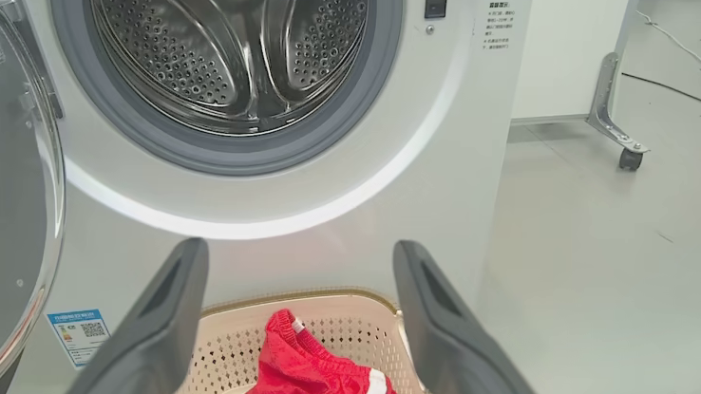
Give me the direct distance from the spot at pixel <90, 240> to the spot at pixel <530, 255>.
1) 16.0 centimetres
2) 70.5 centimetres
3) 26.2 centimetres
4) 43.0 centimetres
2)

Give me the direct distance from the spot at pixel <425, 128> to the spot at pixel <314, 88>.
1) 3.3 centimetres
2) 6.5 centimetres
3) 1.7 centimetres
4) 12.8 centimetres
4)

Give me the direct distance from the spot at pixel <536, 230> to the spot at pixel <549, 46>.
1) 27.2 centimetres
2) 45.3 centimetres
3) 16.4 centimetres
2)

